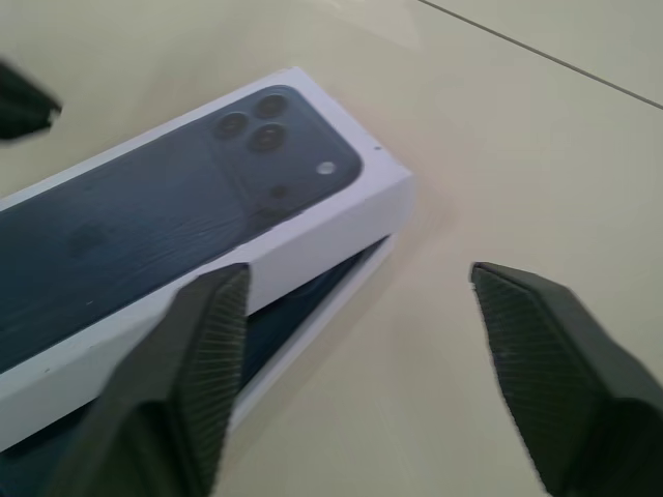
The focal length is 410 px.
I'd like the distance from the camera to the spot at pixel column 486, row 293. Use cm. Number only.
9.4

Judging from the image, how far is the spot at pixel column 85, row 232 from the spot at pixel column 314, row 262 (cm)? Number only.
7.6

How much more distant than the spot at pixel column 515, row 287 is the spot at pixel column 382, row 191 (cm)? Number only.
4.8

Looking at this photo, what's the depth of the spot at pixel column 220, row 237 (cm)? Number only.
12.2

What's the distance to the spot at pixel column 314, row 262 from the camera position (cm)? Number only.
13.1

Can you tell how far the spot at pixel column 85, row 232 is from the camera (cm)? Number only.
13.3

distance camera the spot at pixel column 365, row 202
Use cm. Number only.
12.6

